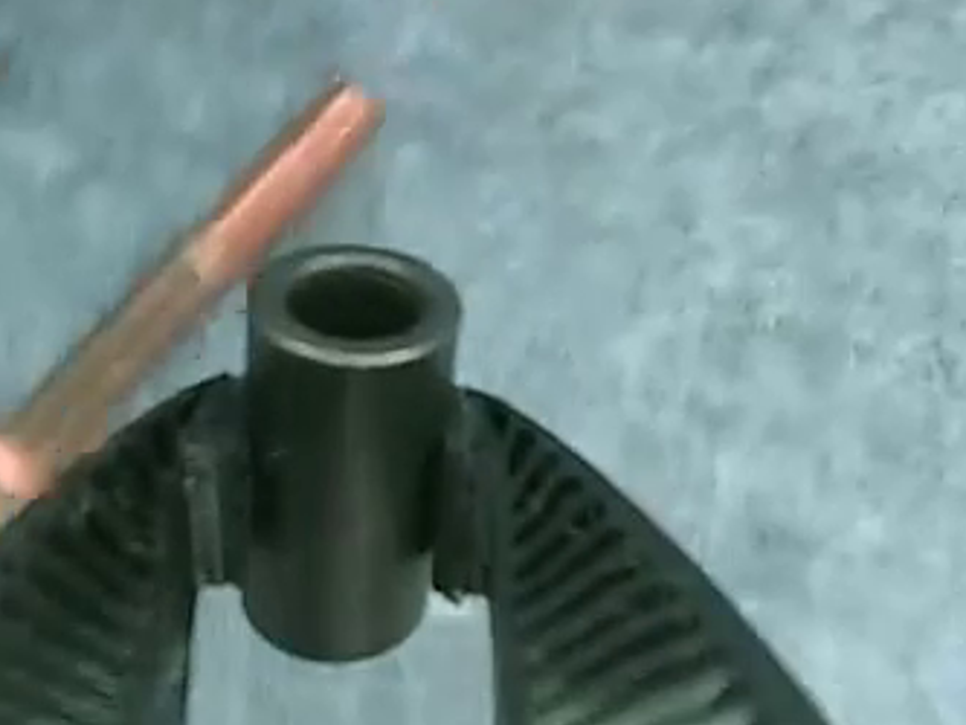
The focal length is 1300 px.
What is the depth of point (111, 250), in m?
0.18
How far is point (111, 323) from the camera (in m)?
0.17
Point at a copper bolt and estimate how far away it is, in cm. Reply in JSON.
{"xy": [169, 305], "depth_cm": 16.7}
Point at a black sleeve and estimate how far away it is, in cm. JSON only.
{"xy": [349, 419], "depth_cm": 10.7}
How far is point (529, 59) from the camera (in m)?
0.17
